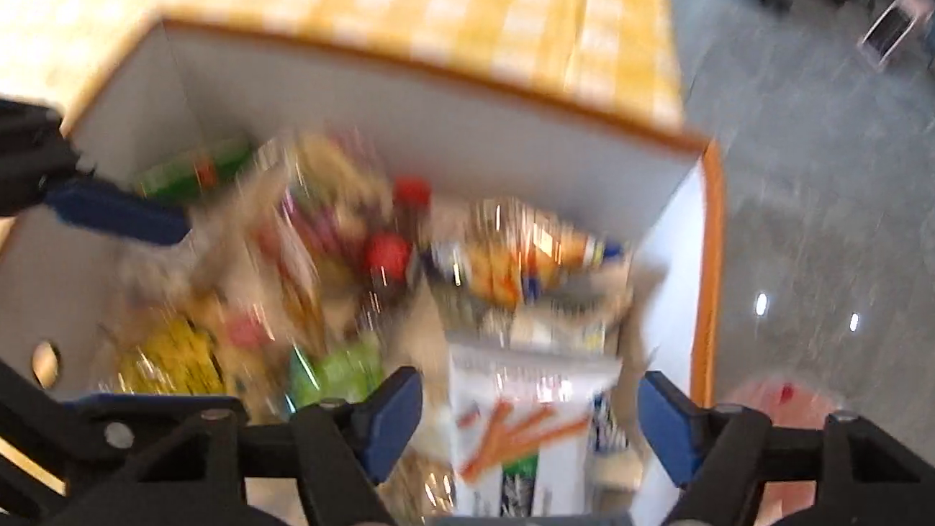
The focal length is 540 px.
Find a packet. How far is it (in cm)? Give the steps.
Location: (522, 409)
Endpoints: (451, 427), (590, 442)
Apparent size = sqrt((590 - 451)^2 + (442 - 427)^2) = 140 px
True size: about 5.3 cm
Depth = focal length * true size / apparent size = 540 * 5.3 / 140 = 20.4 cm
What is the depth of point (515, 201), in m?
0.30
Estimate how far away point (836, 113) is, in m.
1.13
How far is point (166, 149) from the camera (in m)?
0.26
